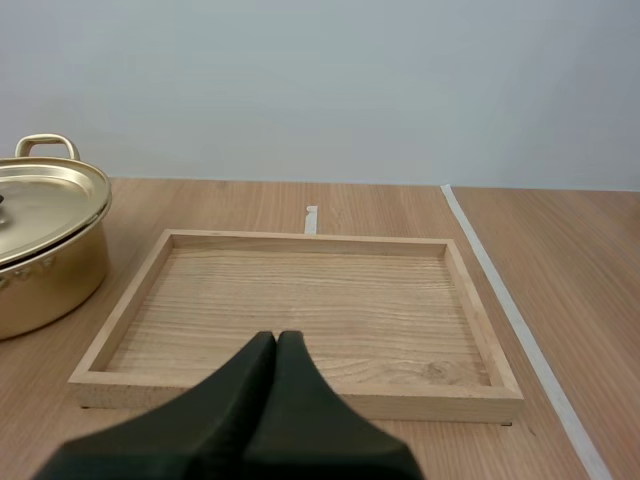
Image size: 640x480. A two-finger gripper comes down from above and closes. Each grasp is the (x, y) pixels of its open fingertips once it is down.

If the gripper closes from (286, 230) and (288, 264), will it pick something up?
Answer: Yes

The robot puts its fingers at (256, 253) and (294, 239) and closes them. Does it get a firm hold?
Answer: No

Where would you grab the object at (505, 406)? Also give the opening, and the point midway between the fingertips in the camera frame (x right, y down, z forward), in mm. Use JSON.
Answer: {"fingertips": [[326, 268], [327, 230]], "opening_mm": 56, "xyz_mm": [4, 4, 350]}

